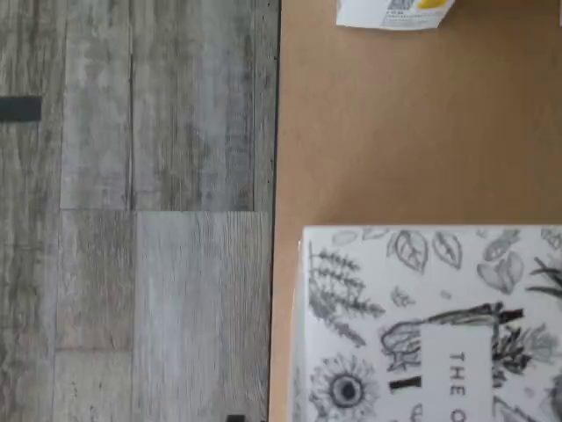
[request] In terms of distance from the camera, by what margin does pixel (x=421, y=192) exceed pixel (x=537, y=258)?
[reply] 18.5 centimeters.
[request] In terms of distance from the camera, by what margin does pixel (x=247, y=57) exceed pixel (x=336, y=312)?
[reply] 26.3 centimeters.
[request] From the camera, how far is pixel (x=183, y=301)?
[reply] Around 36.7 centimeters.
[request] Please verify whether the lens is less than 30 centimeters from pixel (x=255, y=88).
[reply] no
